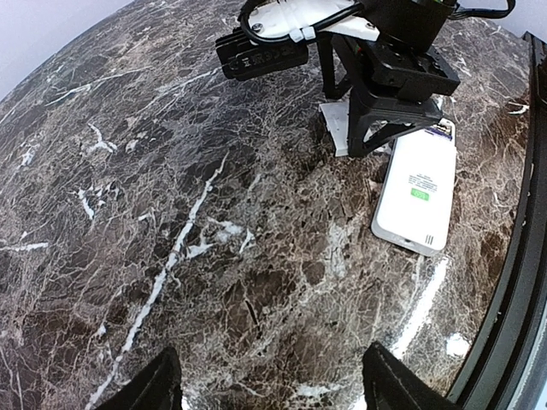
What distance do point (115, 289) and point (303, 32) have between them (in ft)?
0.695

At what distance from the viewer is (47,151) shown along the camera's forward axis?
26.8cm

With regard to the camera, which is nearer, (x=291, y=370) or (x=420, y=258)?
(x=291, y=370)

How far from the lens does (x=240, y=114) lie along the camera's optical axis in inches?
10.36

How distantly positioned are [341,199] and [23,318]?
28.9cm

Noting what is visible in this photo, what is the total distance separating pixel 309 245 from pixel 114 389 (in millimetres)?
174

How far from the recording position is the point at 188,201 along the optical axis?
223 mm

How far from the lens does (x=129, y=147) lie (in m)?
0.255

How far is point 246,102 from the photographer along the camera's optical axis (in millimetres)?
270

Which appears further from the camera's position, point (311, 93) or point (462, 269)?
point (311, 93)

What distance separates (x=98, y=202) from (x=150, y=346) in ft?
0.433

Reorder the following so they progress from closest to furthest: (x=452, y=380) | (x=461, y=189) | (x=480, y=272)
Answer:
1. (x=452, y=380)
2. (x=480, y=272)
3. (x=461, y=189)

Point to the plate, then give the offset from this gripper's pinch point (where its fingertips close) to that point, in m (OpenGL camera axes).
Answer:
(335, 128), offset (0.055, 0.119, -0.142)

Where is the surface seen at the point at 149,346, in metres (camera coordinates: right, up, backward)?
(-0.079, -0.095, -0.172)

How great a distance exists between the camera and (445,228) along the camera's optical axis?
179 millimetres

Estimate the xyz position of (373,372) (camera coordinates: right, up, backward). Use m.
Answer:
(0.035, -0.054, -0.080)

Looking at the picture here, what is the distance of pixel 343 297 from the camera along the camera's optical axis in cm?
18.1

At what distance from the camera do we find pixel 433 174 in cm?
20.0
